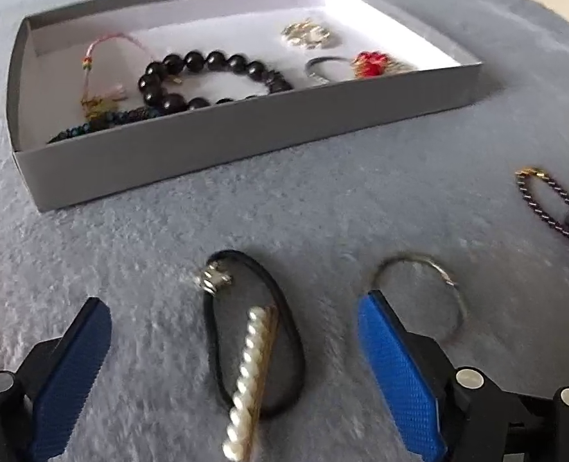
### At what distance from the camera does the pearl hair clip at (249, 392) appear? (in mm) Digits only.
118

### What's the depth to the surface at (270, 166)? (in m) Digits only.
0.193

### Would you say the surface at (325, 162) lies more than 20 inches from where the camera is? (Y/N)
N

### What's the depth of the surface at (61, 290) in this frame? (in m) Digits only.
0.135

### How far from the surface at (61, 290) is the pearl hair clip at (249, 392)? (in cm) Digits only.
8.1

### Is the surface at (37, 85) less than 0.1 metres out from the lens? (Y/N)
N

